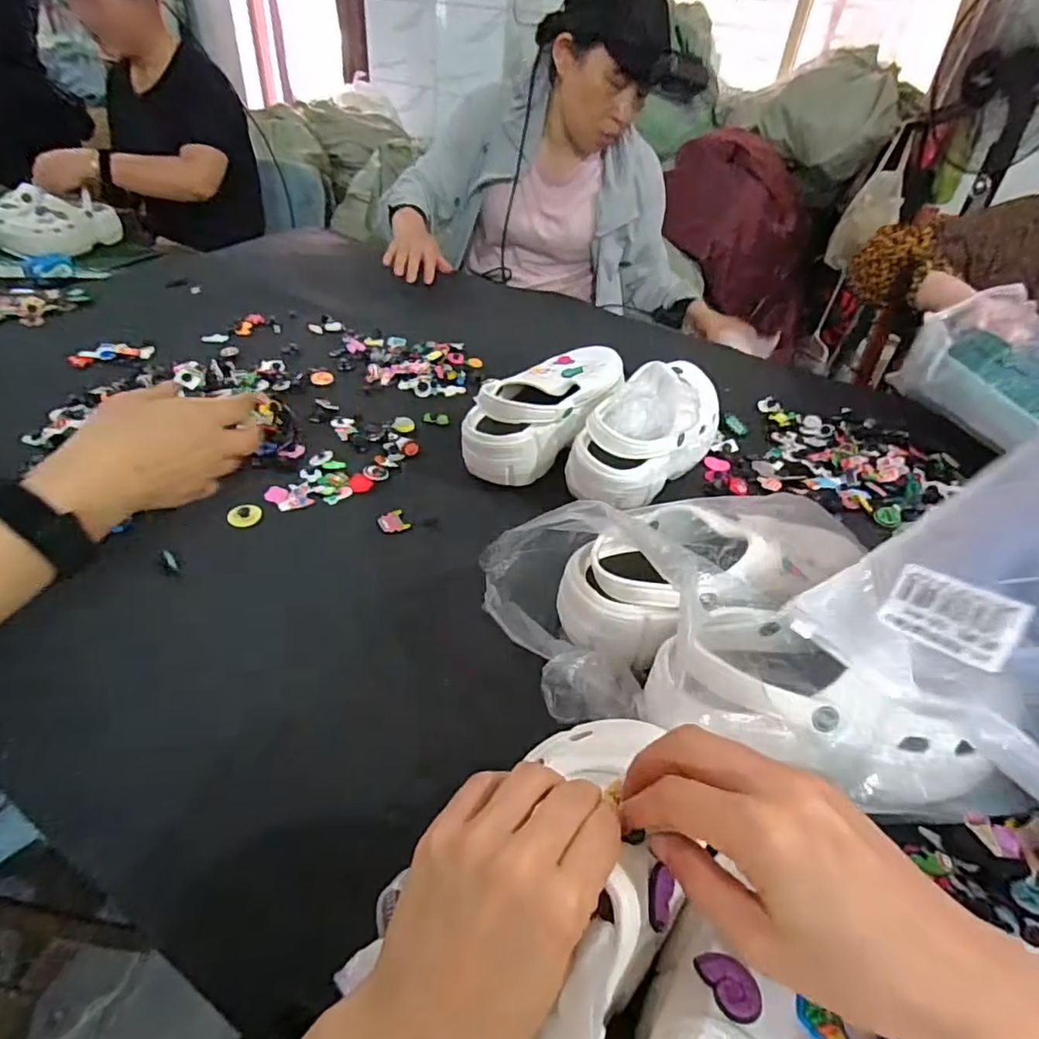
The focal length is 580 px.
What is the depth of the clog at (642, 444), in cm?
63.5
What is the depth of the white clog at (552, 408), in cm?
66.4
